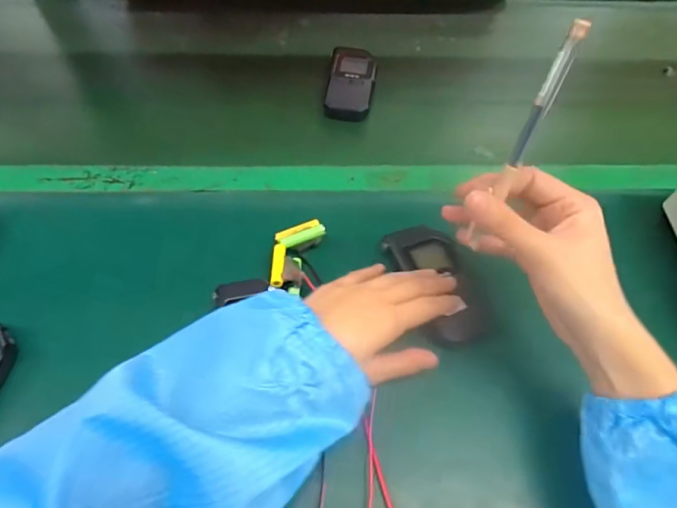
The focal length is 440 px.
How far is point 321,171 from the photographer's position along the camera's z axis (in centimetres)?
47.0

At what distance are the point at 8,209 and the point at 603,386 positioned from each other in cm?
51.5

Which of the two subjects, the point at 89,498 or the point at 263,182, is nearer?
the point at 89,498

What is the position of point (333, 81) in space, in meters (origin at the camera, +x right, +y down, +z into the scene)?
(-0.006, -0.207, 0.527)

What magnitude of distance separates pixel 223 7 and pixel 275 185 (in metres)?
0.300

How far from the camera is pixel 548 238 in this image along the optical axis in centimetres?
28.2

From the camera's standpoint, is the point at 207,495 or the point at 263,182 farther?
the point at 263,182

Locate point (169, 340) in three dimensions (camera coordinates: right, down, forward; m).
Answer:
(-0.122, 0.063, 0.318)

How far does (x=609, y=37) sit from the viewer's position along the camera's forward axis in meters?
0.642

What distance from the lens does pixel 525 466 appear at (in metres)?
0.336

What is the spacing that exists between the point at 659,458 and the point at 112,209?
0.474 metres

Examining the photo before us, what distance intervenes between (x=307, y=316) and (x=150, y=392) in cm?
11.1

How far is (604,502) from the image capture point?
0.274 m

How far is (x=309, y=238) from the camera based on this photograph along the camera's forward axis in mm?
403

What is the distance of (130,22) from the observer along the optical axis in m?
0.654

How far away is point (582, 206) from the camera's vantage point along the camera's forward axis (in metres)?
0.288

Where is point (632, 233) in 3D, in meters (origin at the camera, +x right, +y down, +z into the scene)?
(0.304, -0.021, 0.454)

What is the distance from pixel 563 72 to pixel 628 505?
256 mm

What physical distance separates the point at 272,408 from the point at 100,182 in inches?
12.14

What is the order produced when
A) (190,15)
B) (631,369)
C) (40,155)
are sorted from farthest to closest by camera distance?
1. (40,155)
2. (190,15)
3. (631,369)

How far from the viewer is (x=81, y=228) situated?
42.0cm

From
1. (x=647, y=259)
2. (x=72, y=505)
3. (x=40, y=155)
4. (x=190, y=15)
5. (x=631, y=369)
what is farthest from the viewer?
(x=40, y=155)

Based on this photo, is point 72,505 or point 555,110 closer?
point 72,505
